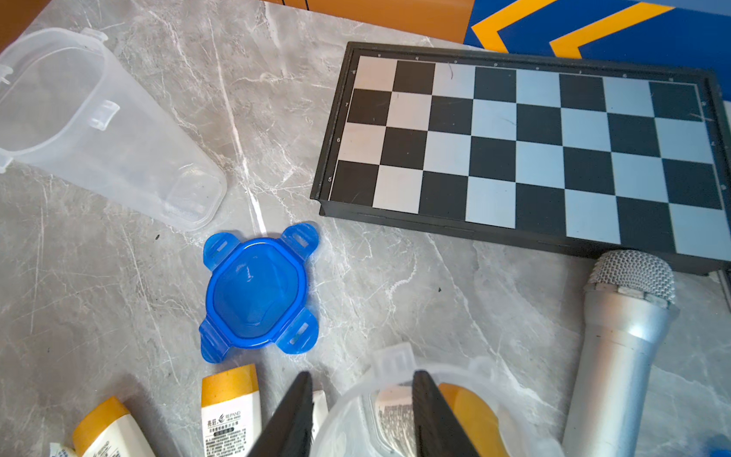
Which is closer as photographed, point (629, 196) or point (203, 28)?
point (629, 196)

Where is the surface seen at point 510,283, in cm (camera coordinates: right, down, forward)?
(11.9, 4.2, 24.2)

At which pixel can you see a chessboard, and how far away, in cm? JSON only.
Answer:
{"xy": [540, 148], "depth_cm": 23.3}

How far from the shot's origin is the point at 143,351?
244 millimetres

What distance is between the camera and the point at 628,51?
0.29 metres

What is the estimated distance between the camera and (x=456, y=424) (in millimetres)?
72

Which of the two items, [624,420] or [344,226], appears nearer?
[624,420]

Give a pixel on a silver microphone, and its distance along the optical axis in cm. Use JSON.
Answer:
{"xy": [617, 350], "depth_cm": 19.2}

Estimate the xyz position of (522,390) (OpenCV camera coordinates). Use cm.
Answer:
(11.6, 11.1, 21.9)

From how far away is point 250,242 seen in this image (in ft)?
0.85

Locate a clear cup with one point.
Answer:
(347, 440)

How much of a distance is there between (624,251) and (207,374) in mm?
326

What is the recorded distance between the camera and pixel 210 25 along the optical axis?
1.159ft

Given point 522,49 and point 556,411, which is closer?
point 556,411

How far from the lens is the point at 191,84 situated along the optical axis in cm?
32.7

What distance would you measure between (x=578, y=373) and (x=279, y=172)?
28.5 cm

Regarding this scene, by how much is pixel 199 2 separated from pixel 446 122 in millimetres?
362

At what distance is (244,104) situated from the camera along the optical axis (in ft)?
1.03

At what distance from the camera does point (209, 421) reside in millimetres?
205

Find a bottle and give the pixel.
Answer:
(472, 417)

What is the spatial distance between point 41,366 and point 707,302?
0.54 meters
